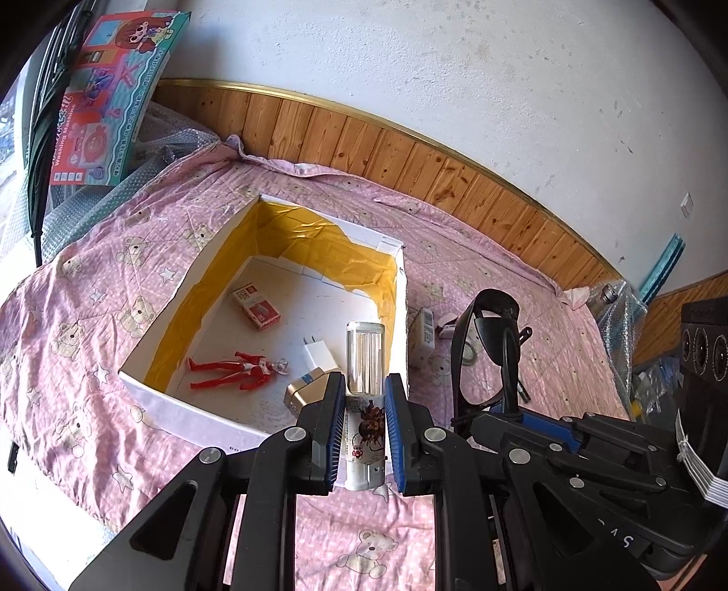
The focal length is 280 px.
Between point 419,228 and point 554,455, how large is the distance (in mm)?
689

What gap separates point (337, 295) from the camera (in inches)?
17.67

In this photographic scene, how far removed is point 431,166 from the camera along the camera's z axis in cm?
65.4

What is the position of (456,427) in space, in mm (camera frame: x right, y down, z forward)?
(53, 68, 144)

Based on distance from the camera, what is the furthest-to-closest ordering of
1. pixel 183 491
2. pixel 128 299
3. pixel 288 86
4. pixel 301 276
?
pixel 288 86, pixel 301 276, pixel 128 299, pixel 183 491

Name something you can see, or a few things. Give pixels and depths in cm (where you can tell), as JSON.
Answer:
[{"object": "slim cylindrical spray bottle", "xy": [364, 359], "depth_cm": 12.7}, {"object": "pink bear-print quilt", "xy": [68, 318]}, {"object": "white charger plug", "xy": [318, 357], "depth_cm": 33.5}, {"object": "white cardboard box", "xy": [149, 387]}, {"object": "small red-and-white carton", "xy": [256, 309], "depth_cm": 35.5}]

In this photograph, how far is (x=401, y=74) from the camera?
19.47 inches

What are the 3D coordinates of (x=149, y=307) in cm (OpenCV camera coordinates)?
(-29.6, -0.1, 30.2)

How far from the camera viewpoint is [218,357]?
304mm

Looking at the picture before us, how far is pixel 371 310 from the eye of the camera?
17.85 inches

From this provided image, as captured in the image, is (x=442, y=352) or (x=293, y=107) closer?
(x=442, y=352)

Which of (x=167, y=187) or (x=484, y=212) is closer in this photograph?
(x=167, y=187)

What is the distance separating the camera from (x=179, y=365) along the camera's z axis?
10.05 inches

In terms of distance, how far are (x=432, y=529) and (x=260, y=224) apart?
1.530 ft

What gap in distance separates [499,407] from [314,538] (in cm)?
22.0

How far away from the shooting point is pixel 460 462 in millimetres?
66

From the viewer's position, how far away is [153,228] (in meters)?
0.36

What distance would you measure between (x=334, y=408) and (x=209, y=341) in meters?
0.28
